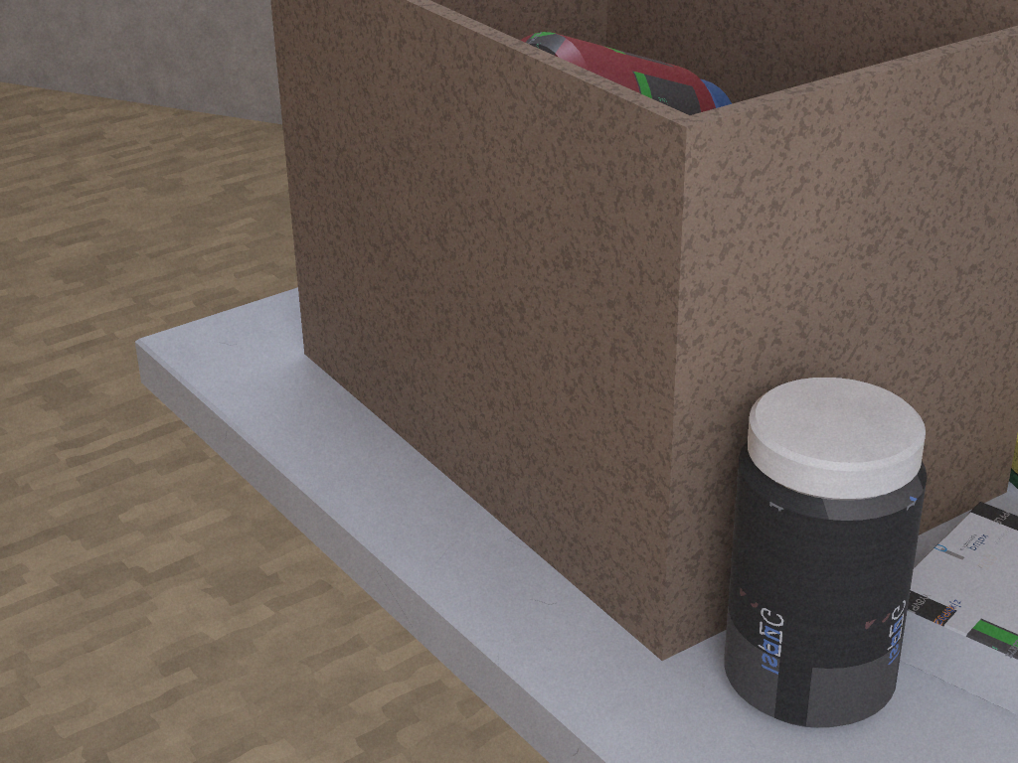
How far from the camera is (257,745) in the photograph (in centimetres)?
185.2

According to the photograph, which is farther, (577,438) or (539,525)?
(539,525)

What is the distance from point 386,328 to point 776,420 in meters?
0.246

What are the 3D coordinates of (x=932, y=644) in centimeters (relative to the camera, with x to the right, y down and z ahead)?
(16.0, 10.0, 57.9)

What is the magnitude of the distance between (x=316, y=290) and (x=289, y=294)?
10.3 centimetres

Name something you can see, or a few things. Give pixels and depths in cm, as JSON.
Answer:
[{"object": "jar", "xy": [823, 550], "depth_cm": 51.5}]

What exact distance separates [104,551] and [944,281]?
178.8 centimetres

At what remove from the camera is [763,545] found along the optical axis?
529 mm

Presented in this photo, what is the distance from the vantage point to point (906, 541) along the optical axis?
0.524 meters

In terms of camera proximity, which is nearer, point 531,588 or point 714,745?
point 714,745

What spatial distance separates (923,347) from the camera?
60.7 cm

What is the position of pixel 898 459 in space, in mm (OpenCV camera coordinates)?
(129, 26, 505)

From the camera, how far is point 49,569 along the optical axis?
2.161 meters

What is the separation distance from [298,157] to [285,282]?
87.17 inches

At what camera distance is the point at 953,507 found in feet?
2.201

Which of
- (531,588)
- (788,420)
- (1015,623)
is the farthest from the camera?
(531,588)

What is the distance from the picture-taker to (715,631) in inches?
23.93

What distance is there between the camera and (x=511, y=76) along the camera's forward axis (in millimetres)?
561
